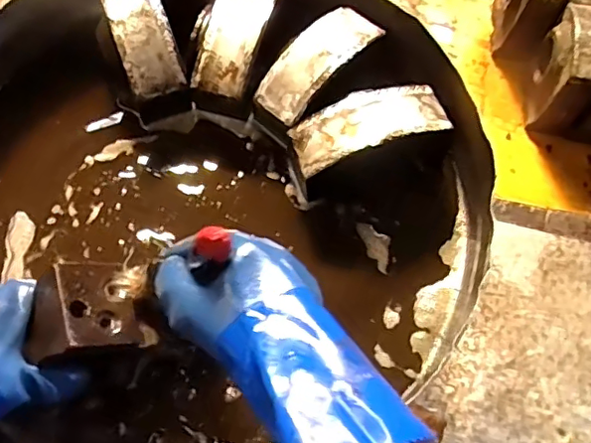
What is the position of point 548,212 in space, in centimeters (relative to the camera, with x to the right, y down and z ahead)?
(42.7, -1.6, 96.3)

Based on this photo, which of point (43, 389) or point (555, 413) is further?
point (555, 413)

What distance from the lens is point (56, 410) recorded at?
51.8cm

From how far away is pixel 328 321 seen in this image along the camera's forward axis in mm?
343

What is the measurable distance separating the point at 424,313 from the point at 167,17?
0.429 meters

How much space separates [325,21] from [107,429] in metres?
0.475

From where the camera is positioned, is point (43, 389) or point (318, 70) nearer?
point (43, 389)

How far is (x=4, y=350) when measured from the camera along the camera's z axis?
0.436 meters

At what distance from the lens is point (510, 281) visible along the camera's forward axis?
2.935 feet

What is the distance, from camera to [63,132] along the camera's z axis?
64.4 cm

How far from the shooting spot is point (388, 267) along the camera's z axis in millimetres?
597

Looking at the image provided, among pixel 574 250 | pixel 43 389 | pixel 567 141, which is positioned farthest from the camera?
pixel 567 141

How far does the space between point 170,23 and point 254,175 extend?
0.641 feet

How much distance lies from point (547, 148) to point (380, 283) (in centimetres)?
66.0

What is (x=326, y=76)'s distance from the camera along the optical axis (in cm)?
59.9

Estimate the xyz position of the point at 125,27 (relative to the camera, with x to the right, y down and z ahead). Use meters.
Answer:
(-0.184, -0.210, 0.608)

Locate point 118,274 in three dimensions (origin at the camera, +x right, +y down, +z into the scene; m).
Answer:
(-0.154, 0.046, 0.489)

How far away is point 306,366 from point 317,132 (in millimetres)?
313

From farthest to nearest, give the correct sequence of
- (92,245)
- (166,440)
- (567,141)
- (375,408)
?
(567,141) > (92,245) > (166,440) > (375,408)

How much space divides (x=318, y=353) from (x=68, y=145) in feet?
1.451

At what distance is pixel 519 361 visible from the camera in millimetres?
871

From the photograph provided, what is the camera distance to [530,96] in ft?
3.504
